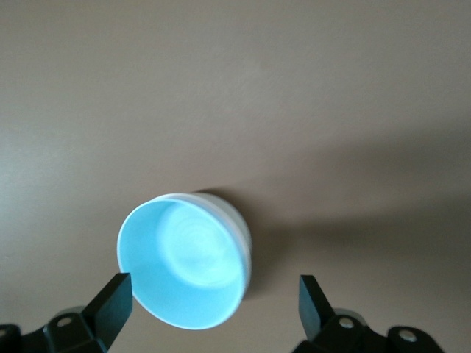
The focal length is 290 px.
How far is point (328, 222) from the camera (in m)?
0.253
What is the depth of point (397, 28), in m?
0.209
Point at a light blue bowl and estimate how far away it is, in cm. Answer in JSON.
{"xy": [184, 243], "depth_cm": 28.3}
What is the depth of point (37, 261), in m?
0.380
